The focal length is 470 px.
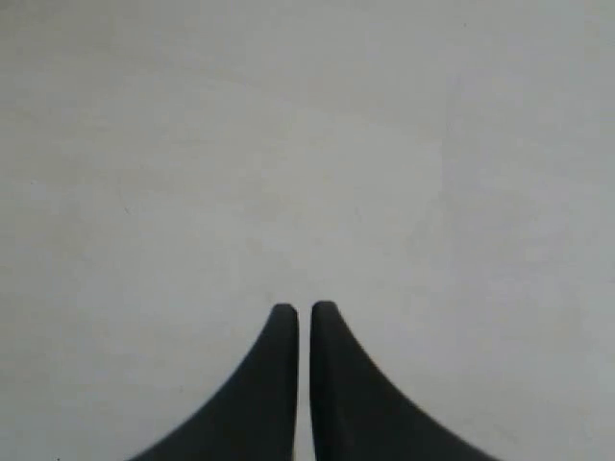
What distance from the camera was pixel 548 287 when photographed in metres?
0.366

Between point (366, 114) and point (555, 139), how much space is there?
0.155m

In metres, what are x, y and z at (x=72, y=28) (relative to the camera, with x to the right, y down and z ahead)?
(-0.167, -0.130, 0.343)

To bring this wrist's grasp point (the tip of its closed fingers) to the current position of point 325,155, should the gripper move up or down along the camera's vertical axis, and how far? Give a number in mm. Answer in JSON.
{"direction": "up", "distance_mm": 73}

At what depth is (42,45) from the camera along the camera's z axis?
33.9cm

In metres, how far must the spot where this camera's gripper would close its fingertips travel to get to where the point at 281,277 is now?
0.222

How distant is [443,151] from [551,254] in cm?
11.6

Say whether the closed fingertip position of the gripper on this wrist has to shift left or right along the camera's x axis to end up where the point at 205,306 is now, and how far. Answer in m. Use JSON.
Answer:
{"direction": "left", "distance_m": 0.070}

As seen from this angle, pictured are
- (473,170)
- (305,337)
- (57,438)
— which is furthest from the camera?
(473,170)

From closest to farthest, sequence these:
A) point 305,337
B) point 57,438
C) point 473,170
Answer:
point 305,337, point 57,438, point 473,170

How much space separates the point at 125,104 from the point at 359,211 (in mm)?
187

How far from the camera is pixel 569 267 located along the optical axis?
0.371 m

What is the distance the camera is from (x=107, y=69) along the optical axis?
0.343m

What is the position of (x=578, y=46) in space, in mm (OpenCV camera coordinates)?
(225, -134, 395)

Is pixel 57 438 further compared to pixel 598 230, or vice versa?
pixel 598 230

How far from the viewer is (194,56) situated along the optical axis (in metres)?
0.352

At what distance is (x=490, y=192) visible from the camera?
0.370 m

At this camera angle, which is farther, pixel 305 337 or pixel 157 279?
pixel 157 279

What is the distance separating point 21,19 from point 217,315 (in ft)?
0.826

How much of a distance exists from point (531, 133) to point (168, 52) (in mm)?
288

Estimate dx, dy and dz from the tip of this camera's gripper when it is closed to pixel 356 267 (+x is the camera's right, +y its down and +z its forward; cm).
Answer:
(3.8, 1.1, 22.9)

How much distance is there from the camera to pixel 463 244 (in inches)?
14.25

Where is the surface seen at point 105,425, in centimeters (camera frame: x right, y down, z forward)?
(-13.2, 14.2, 31.4)

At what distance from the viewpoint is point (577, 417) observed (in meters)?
0.356

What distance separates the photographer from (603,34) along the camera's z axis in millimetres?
399

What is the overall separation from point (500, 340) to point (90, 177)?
319 millimetres
